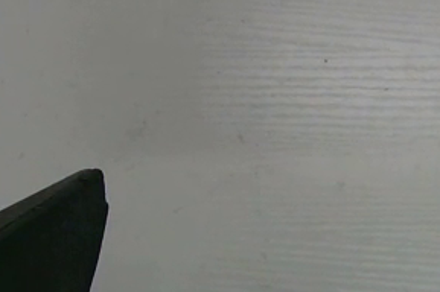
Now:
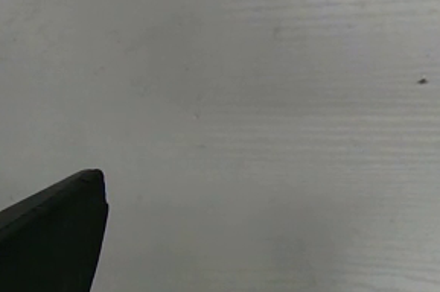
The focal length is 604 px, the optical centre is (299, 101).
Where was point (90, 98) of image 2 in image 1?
[168, 235]
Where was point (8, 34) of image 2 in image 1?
hidden
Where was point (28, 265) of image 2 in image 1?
on the gripper
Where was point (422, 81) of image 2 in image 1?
out of view
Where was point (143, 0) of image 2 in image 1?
[225, 150]
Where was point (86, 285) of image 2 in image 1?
on the gripper
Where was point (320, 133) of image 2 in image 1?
[376, 279]
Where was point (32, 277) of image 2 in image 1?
on the gripper
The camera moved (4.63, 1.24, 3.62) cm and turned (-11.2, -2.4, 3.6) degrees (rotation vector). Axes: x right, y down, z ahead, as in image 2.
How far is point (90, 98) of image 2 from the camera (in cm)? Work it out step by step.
Same point in image 1: (168, 235)
Lens distortion: small
Without the rotation = (168, 235) rotated by (11.2, 2.4, -3.6) degrees = (202, 121)
Shift in x = 202 - 90 = 112 px
Pixels from centre = 202 - 299 = -97 px
Depth = (focal length * move right - pixels from centre * move ahead) / shift = (604 * 4.63 - (-97) * 3.62) / 112 = (2796.52 - (-351.14)) / 112 = 3147.66 / 112 = 28.1 cm
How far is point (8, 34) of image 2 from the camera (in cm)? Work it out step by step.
Same point in image 1: hidden, so can't triangulate
Depth ~ 27.8 cm
